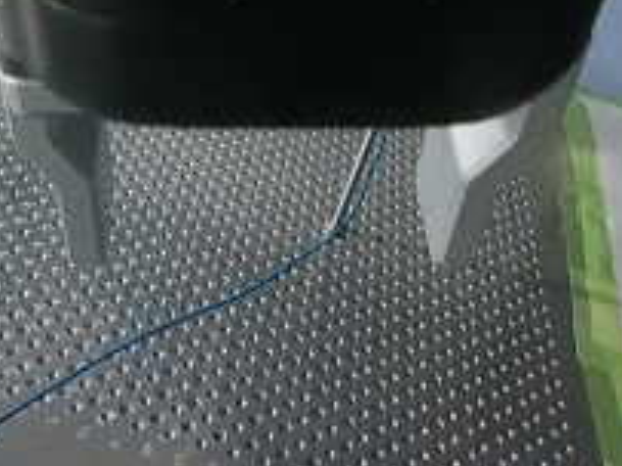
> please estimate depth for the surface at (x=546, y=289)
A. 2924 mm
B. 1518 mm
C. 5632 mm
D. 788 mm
D
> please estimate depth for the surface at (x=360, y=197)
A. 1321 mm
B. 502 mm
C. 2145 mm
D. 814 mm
D
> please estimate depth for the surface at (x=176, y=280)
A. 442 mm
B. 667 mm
B
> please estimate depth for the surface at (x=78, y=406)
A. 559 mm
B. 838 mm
A
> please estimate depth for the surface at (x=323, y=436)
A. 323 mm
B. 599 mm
B
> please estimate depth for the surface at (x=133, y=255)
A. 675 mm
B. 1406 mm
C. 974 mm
A
